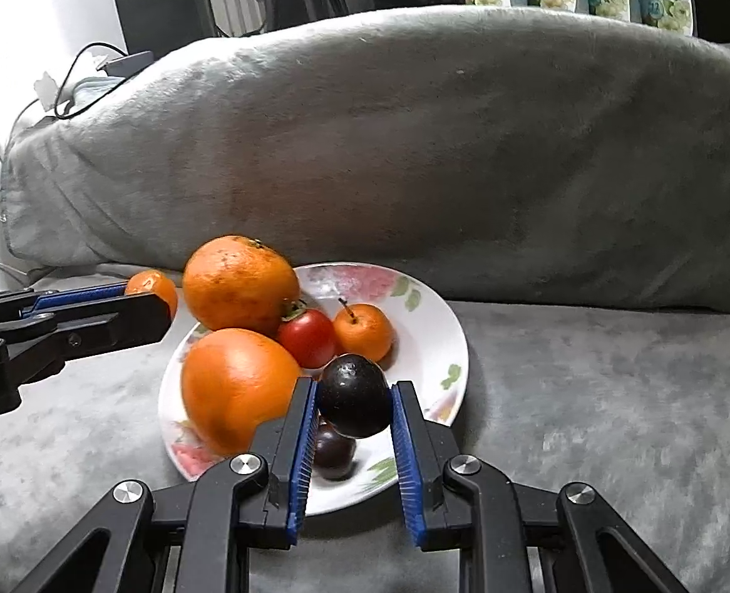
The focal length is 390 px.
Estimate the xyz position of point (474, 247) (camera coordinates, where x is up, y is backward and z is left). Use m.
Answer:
(0.033, -0.247, -0.072)

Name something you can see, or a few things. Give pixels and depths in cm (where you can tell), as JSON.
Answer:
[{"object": "dark plum", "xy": [336, 451], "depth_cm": 15.9}, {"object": "flowered white plate", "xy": [435, 337], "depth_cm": 21.8}, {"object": "cable", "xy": [61, 90]}, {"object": "small mandarin", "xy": [363, 332], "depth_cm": 21.9}, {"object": "red tomato", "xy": [308, 338], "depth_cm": 20.6}, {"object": "large grey cushion", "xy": [410, 149], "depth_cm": 21.1}]

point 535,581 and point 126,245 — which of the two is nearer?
point 535,581

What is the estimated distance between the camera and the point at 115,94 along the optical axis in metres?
0.245

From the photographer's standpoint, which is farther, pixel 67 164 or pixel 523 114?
pixel 67 164

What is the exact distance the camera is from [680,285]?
20.5cm

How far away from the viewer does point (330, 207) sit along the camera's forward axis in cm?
24.6

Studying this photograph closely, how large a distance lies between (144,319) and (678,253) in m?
0.302

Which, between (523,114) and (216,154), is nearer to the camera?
(523,114)

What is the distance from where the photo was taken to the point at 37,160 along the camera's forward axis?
0.314 metres

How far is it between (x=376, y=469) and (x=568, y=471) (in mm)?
99

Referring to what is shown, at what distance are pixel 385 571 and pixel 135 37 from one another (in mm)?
1008

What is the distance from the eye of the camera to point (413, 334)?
0.756 ft

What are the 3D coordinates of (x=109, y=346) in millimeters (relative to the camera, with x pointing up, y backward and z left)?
(-17, -109, 86)

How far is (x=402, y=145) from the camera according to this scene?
211 mm

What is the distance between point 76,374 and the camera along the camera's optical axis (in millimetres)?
266

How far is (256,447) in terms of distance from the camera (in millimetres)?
86

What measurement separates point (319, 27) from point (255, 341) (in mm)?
185
